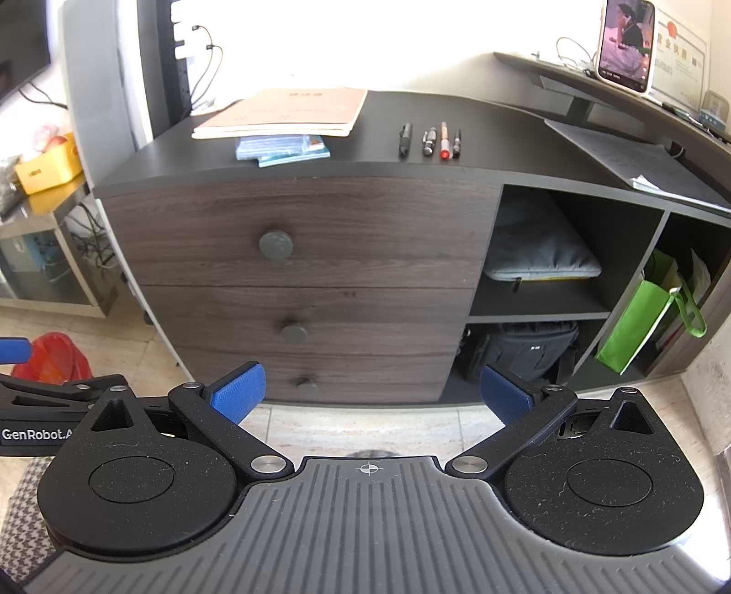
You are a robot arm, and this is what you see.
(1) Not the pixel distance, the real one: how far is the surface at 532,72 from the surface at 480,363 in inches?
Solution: Around 24.6 inches.
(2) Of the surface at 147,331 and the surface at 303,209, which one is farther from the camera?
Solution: The surface at 147,331.
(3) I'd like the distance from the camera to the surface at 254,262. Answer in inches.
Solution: Around 18.5 inches.
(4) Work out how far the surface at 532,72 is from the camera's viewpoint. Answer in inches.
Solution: Around 20.0 inches.
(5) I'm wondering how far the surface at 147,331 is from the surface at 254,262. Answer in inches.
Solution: Around 31.0 inches.
